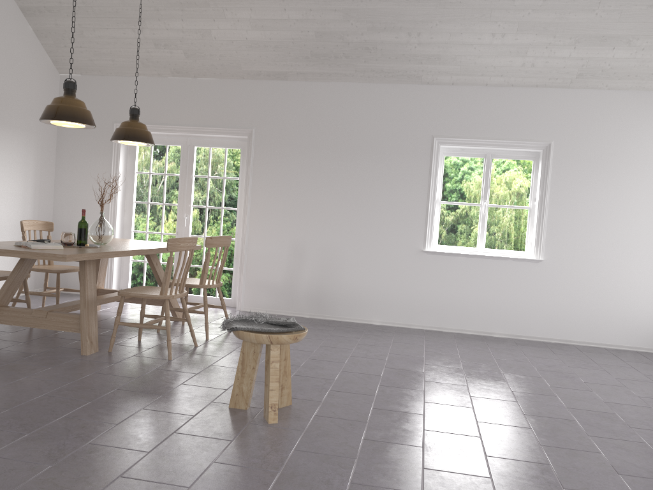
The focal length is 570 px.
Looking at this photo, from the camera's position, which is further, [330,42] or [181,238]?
[330,42]

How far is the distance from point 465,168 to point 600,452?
3827 millimetres

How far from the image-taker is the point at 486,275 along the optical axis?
6032mm

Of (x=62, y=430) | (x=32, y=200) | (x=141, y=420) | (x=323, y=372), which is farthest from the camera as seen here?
(x=32, y=200)

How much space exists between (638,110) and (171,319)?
4969 millimetres

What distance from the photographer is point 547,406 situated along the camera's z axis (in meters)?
3.68

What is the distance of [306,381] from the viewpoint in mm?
3836

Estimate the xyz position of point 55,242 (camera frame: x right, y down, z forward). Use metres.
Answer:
(-2.23, -0.02, 4.66)

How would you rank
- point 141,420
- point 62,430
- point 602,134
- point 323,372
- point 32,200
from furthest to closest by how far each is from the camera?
point 32,200, point 602,134, point 323,372, point 141,420, point 62,430

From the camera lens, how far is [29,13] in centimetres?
613

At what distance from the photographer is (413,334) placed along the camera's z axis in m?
5.84

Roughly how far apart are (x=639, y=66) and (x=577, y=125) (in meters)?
0.76

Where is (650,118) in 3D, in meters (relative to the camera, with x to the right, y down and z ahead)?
(3.27, -1.27, 5.71)

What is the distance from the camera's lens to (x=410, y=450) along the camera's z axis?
2786 millimetres

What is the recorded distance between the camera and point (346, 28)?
18.6 feet

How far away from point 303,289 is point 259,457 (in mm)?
3840

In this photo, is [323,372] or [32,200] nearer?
[323,372]

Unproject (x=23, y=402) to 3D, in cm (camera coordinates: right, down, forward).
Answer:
(-164, 85, 306)

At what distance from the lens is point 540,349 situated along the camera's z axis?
5.52 m

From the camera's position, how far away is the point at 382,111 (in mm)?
6176

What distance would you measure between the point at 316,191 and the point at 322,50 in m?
1.49

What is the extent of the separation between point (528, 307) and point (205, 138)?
13.6 feet

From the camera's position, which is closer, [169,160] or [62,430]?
[62,430]
